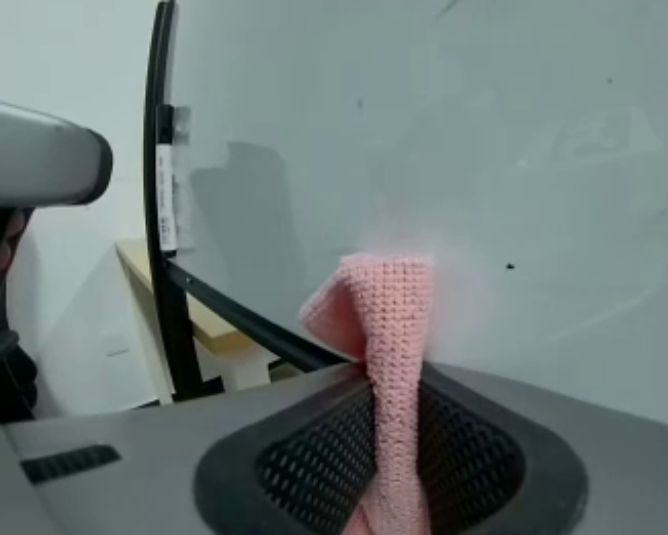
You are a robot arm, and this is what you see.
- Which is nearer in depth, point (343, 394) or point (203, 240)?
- point (343, 394)
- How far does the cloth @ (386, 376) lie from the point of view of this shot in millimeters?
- 100 millimetres
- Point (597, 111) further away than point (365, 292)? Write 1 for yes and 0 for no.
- 0
